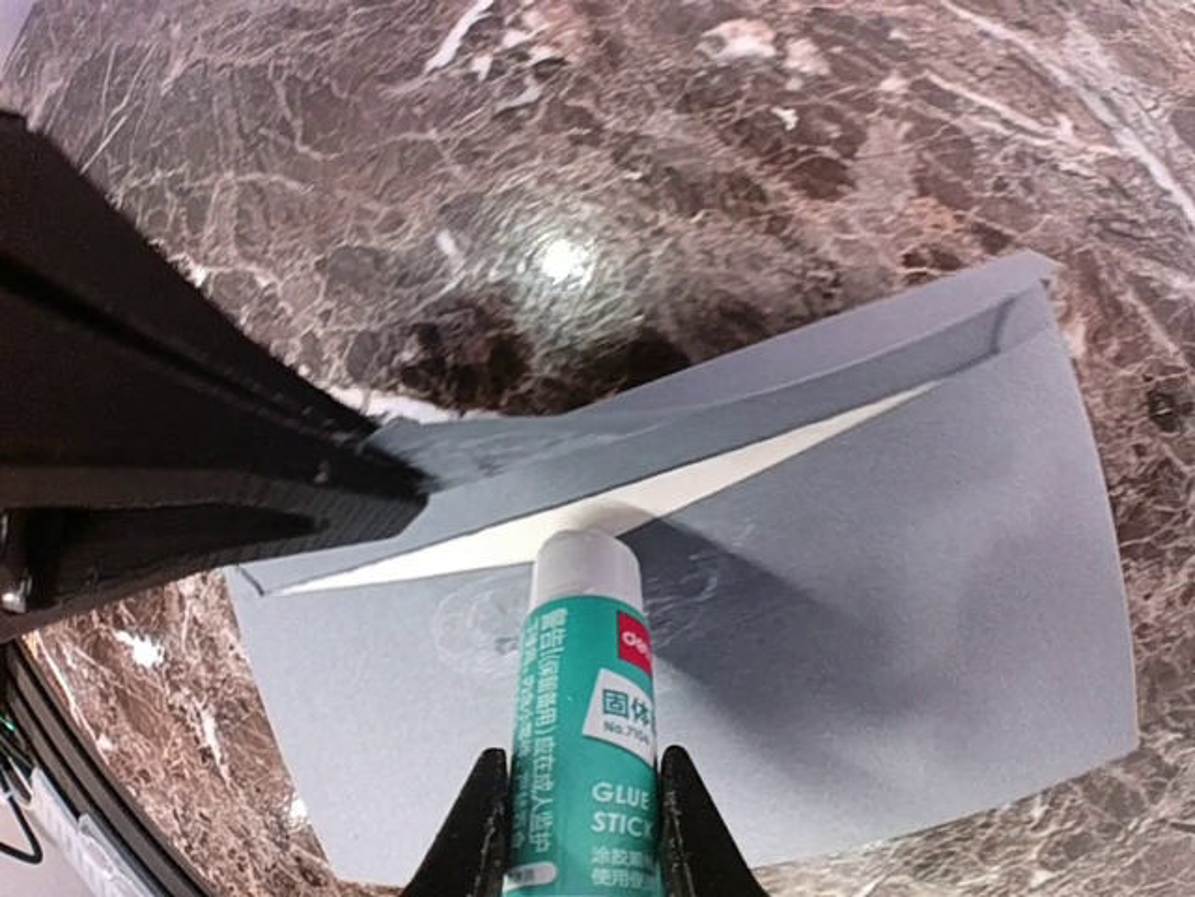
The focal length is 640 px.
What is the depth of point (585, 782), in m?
0.08
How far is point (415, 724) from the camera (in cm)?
14.9
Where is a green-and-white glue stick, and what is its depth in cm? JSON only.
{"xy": [583, 774], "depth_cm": 7.9}
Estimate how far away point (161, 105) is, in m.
0.18
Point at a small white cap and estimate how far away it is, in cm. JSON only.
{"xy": [579, 561], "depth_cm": 11.4}
